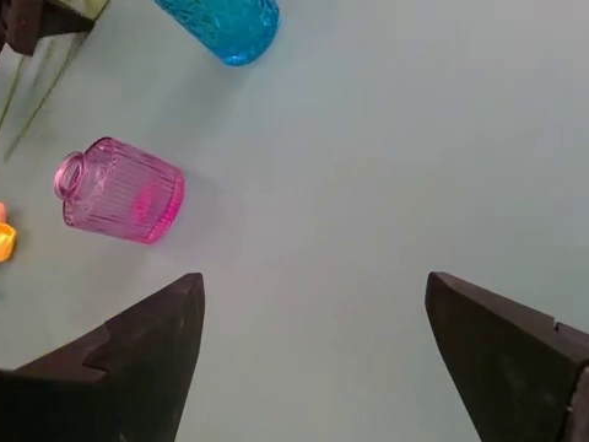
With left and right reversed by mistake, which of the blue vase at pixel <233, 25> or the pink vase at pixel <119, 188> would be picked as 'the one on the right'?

The pink vase.

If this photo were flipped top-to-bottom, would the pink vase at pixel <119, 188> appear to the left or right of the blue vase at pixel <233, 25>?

Left.

